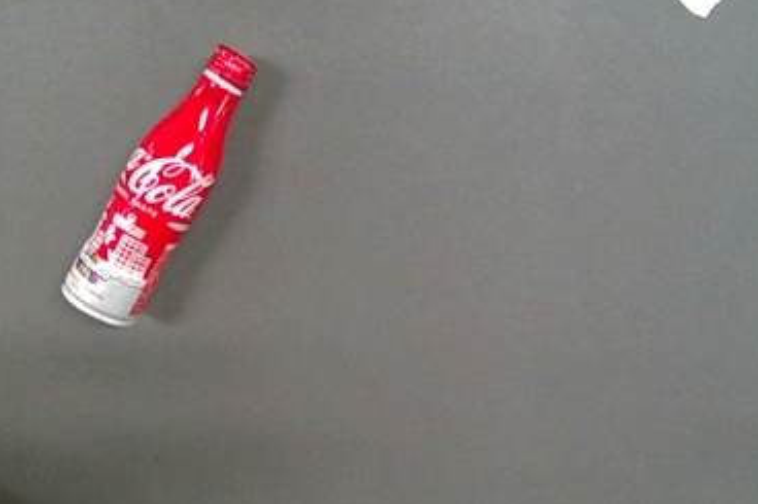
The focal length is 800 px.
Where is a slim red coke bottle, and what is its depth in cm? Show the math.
Location: (165, 184)
Opposite edges: (93, 315), (236, 53)
Apparent span = sqrt((236 - 93)**2 + (315 - 53)**2) = 298 px
Real span ~ 18.4 cm
Distance = focal length * real span / apparent span = 800 * 18.4 / 298 = 49.4 cm
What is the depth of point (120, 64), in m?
0.511
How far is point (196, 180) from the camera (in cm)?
48.2
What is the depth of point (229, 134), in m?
0.521
